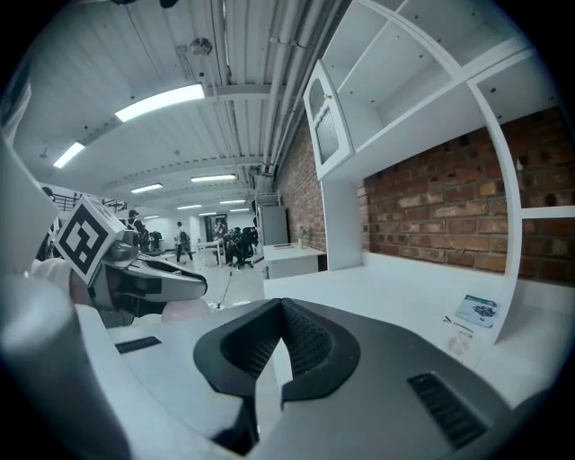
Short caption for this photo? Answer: Gripper over a white desk in a workshop
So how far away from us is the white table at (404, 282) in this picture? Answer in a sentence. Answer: As far as I can tell, the white table at (404, 282) is 0.429 m from the camera.
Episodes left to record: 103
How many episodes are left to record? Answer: 103 episodes
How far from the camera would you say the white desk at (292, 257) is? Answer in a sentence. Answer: The distance between the camera and the white desk at (292, 257) comes out to 1.264 m.
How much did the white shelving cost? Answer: Can't tell from the photo
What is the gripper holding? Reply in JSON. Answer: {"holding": null}
